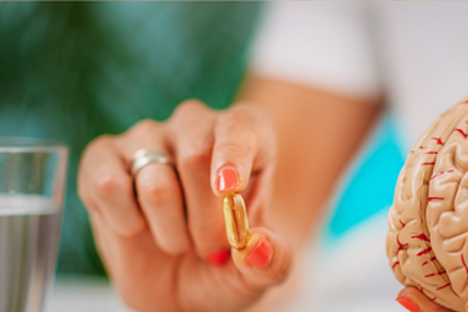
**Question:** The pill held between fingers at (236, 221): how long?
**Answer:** 25 millimetres

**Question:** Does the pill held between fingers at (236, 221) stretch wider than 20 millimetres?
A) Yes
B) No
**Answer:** B

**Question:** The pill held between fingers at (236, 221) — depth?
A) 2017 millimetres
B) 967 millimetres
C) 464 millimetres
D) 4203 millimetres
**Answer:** C

